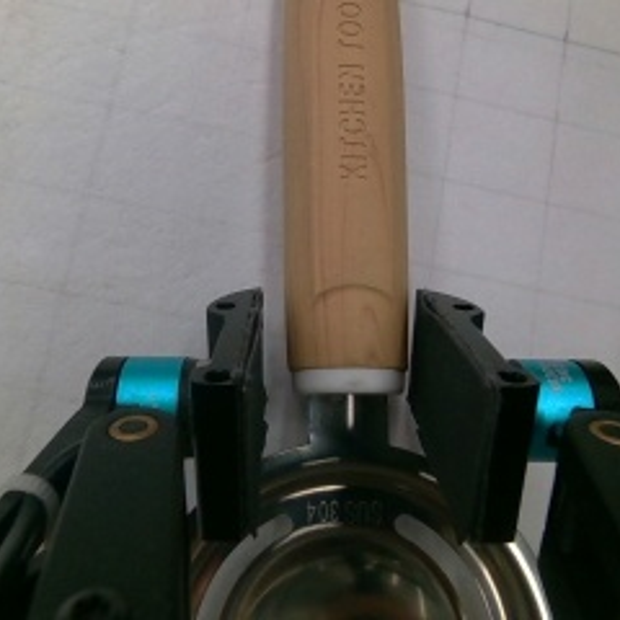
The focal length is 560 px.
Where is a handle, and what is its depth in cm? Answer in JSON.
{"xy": [344, 169], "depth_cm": 9.7}
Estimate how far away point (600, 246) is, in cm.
12.1
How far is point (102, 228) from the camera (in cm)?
11.1
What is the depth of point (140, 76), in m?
0.116
